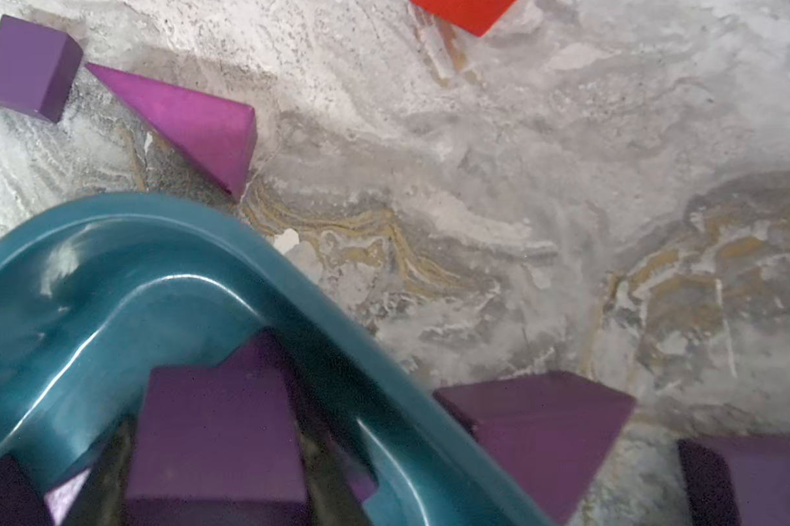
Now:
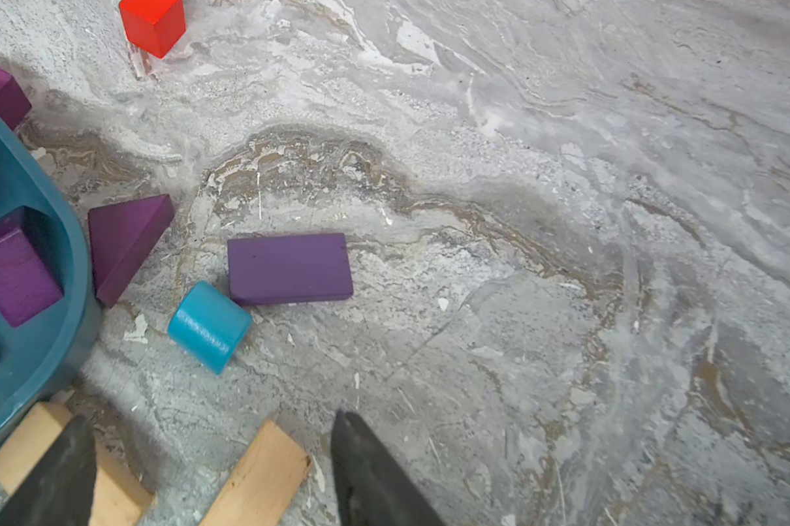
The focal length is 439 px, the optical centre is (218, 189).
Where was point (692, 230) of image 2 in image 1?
out of view
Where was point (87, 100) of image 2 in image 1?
[353, 132]
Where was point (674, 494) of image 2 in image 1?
out of view
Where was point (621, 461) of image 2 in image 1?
out of view
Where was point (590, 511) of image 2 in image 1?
out of view
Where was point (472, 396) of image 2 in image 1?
out of view
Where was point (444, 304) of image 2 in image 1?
out of view
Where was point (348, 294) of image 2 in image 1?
out of view
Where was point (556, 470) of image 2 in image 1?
out of view
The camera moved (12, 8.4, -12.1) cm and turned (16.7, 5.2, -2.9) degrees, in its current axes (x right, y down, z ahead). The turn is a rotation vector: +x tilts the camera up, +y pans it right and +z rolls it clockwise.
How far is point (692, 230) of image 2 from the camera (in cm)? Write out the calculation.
In image 1: out of view, so can't triangulate
Estimated depth ≈ 23.3 cm
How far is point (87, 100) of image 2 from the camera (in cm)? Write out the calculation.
In image 1: (353, 132)
Lens distortion: small
Corrected for the turn = (353, 132) rotated by (-16.7, -5.2, 2.9) degrees = (310, 267)
Parallax in x = 310 - 87 = 223 px
Pixels from centre = 310 - 218 = 92 px
Depth = (focal length · move right - pixels from centre · move ahead) / parallax = (439 · 12 - 92 · (-12.1)) / 223 = (5268 - (-1113.2)) / 223 = 6381.2 / 223 = 28.6 cm
